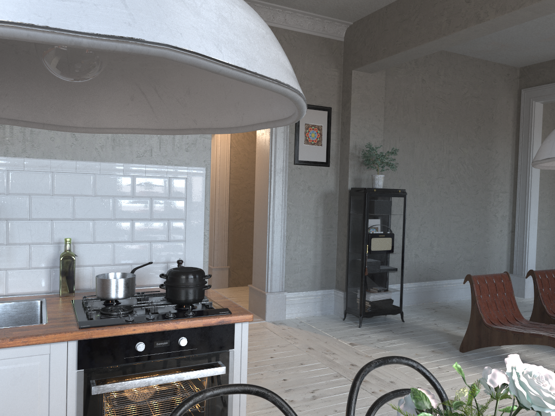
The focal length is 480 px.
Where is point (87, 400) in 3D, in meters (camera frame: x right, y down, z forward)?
(-0.80, 0.73, 1.81)

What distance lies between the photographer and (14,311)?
2.19 meters

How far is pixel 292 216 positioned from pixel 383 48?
199 cm

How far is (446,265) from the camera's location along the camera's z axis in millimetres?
6431

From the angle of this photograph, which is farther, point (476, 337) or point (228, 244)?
point (228, 244)

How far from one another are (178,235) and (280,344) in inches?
82.6

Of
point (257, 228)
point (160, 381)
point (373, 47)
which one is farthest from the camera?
point (257, 228)

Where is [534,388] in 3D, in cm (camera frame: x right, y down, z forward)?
(35, 27, 72)

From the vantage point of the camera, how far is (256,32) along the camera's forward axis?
302mm

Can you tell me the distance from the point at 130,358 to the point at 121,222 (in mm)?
865

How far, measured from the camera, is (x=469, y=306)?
6.17m

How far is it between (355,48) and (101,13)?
5389 millimetres

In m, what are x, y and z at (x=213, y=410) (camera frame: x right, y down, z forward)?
(-0.36, 0.87, 2.05)

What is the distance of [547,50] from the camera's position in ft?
20.0

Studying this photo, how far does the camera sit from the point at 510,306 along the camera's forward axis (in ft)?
14.2

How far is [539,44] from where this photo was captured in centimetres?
590

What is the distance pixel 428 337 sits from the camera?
473 centimetres

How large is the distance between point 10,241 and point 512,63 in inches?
260

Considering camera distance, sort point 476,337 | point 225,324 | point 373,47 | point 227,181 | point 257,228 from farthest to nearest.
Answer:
point 227,181
point 257,228
point 373,47
point 476,337
point 225,324

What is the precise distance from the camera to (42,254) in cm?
235

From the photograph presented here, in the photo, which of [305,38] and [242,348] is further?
[305,38]

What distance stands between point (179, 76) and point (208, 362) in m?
1.73

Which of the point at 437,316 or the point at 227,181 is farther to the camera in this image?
the point at 227,181
